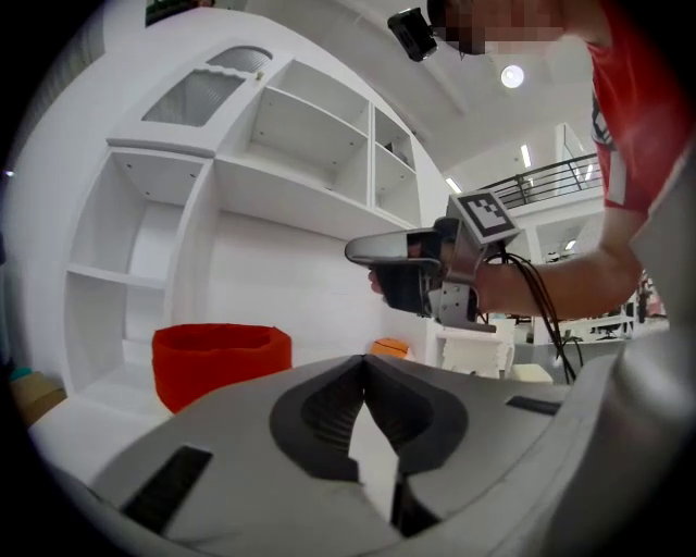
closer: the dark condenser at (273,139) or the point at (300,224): No dark condenser in view.
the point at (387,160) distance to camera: 22 inches.
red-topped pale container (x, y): No red-topped pale container in view.
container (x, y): (221,354)
